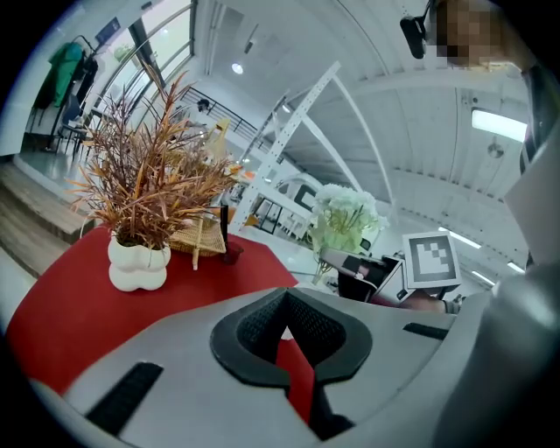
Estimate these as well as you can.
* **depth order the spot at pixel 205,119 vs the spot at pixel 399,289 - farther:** The spot at pixel 205,119
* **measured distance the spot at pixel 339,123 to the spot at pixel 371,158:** 48cm
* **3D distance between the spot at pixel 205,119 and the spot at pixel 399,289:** 592cm
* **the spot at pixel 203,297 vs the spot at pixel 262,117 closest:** The spot at pixel 203,297
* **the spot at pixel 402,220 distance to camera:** 334cm
